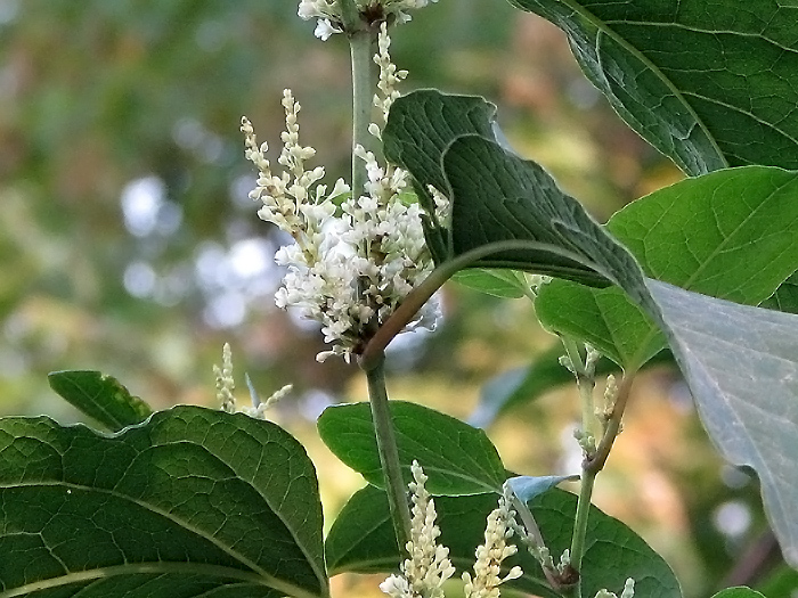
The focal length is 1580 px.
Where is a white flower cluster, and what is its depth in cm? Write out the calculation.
Pixel: (344, 235)
Endpoints: (290, 91), (367, 340)
Size in pixels = sqrt((367 - 290)^2 + (340 - 91)^2) = 261 px
True size: about 5.8 cm
Depth = focal length * true size / size in pixels = 1580 * 5.8 / 261 = 35.1 cm
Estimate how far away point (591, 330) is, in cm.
38.0
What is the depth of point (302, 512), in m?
0.385
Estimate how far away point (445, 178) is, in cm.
33.9
